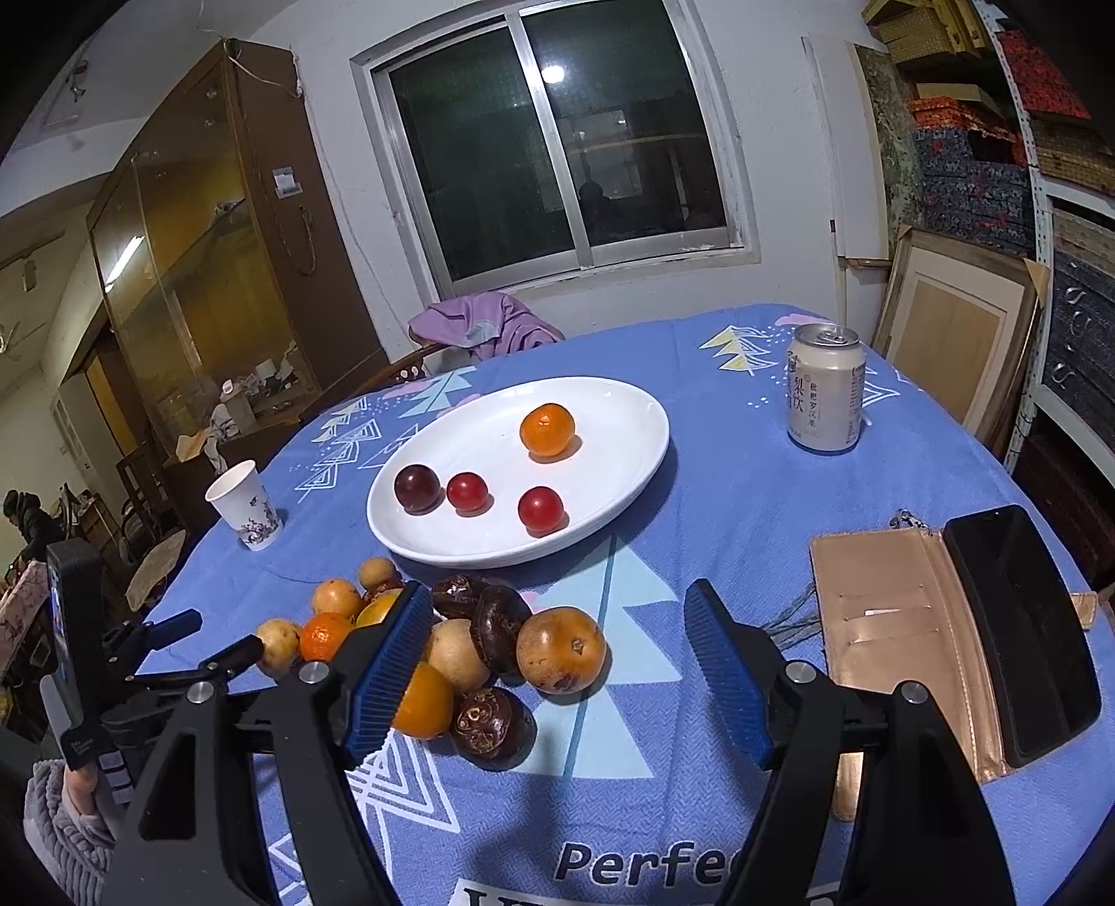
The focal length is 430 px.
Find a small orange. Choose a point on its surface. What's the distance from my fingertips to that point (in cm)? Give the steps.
Where the fingertips would meet: pixel (563, 593), depth ≈ 12.9 cm
Small orange: pixel (550, 430), depth ≈ 35.1 cm
Ahead = object depth - fingertip depth = 35.1 - 12.9 = 22.2 cm
Right of the fingertips ≈ -0.9 cm
Down from the fingertips ≈ -7.3 cm
Straight-line distance = sqrt(ahead^2 + right^2 + down^2) = sqrt(22.2^2 + (-0.9)^2 + (-7.3)^2) = 23.4 cm
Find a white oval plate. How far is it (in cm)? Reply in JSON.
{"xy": [489, 555], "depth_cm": 24.4}
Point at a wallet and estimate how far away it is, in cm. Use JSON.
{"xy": [897, 613], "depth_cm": 16.4}
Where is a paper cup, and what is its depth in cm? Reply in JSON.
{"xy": [245, 505], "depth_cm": 36.3}
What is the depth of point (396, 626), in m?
0.092
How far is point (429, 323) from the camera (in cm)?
117.6
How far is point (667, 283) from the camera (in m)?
1.269
